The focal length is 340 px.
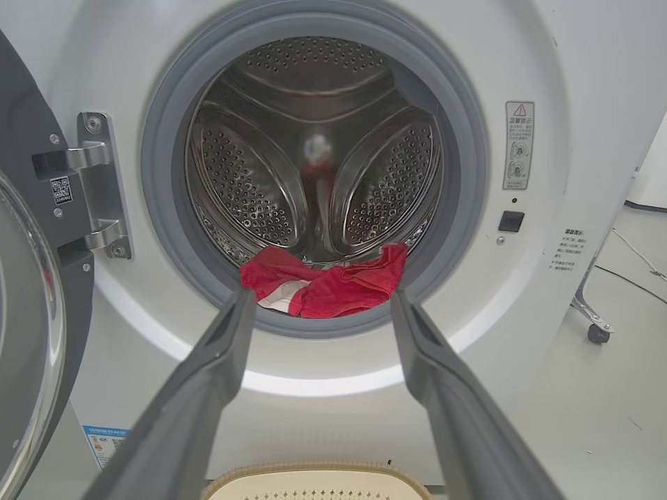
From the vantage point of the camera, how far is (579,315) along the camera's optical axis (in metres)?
1.110

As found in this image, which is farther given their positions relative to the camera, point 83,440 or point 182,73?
point 83,440

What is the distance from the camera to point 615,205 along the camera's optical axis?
1.055 feet

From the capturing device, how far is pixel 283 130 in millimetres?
613

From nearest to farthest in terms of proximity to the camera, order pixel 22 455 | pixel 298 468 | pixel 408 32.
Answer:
1. pixel 22 455
2. pixel 408 32
3. pixel 298 468

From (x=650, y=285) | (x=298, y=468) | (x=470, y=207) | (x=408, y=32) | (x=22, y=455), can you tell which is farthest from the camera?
(x=650, y=285)

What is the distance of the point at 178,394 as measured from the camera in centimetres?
6.9

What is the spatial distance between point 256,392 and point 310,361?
7.4 cm

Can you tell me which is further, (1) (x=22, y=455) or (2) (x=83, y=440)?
(2) (x=83, y=440)

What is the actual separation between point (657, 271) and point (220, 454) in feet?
6.516

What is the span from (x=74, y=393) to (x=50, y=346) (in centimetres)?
28.6

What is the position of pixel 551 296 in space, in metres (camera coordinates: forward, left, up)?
(0.360, -0.232, -0.050)

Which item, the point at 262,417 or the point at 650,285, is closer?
the point at 262,417

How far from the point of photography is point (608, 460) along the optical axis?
619 mm

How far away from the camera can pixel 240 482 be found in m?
0.381

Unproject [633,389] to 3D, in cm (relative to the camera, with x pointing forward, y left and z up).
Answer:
(81.2, -74.7, -34.8)

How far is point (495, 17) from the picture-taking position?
26.7cm

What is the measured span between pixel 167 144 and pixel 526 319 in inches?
15.85

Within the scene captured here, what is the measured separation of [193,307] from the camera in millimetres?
371

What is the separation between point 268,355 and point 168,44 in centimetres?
32.1

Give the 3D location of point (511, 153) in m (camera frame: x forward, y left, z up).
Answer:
(0.315, -0.163, 0.087)

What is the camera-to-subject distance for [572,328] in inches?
40.74

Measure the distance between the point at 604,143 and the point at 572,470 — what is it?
0.615 meters
